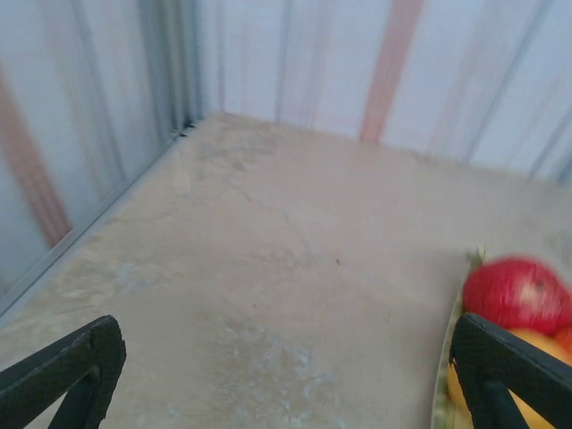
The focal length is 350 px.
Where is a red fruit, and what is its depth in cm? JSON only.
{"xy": [515, 292], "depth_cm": 23.5}
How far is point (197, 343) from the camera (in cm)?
25.8
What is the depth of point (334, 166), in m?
0.455
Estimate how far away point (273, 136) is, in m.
0.500
